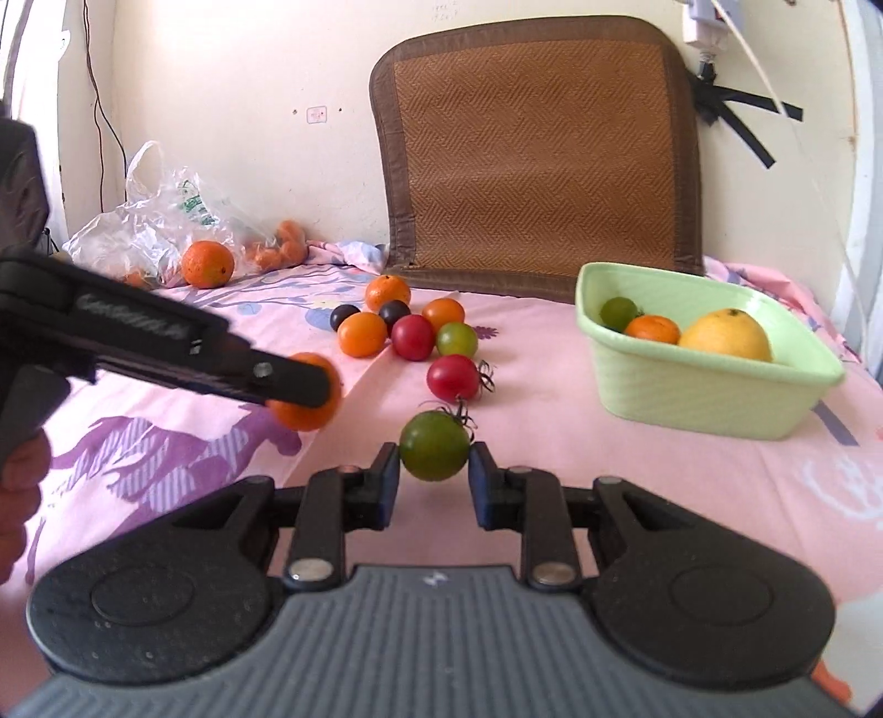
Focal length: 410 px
Prompt: A robot must accept the correct claim about distance to the camera. Which does it accept: the green tomato @ 434,442 is nearer or the red tomato @ 412,335 is nearer?
Response: The green tomato is nearer

Prompt: Suppose scene points in front of the lens get negative z values. Which object's z is the minimum of the two, the green tomato @ 434,442 or the red tomato @ 412,335?
Response: The red tomato

Prompt: Relative to the plastic bag @ 136,243, is steering to the right a move away from or toward it?
Response: Away from

Prompt: Assuming grippers parked at each side edge of the image and the closer one picks things up, will the right gripper pick up the plastic bag @ 136,243?
Response: No

